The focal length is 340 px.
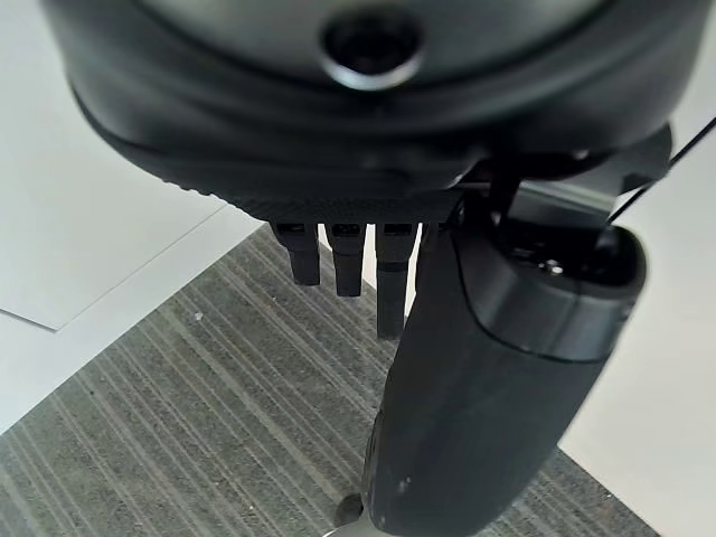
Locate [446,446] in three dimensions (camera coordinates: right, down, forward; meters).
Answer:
(0.014, 0.032, 0.066)

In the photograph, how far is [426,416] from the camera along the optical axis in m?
0.065

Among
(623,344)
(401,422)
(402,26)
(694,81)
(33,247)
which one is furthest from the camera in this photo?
(33,247)

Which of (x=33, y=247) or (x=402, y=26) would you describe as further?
(x=33, y=247)

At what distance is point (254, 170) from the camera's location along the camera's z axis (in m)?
0.060

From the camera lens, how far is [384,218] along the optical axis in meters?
0.085

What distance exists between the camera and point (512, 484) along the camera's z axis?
0.068 m

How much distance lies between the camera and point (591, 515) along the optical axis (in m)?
0.466

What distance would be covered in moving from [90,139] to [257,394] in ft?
1.249

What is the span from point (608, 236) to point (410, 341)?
0.134ft

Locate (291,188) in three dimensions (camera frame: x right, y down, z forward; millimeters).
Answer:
(-16, -18, 65)

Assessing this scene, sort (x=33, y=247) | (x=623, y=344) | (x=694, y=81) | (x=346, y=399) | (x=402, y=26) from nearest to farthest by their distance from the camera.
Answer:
(x=402, y=26), (x=694, y=81), (x=623, y=344), (x=33, y=247), (x=346, y=399)

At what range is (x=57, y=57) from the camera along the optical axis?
281mm

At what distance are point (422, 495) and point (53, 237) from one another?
0.501m

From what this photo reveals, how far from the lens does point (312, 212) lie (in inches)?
3.30

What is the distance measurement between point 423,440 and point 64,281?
1.842ft

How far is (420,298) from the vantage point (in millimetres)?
68

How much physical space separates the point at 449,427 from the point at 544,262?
36mm

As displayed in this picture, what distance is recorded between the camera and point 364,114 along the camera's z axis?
0.167ft

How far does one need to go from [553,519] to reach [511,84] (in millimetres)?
597

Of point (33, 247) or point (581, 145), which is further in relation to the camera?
point (33, 247)

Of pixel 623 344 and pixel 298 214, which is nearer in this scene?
pixel 298 214

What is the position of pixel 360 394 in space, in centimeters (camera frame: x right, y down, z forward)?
(-2.1, 17.1, 51.8)
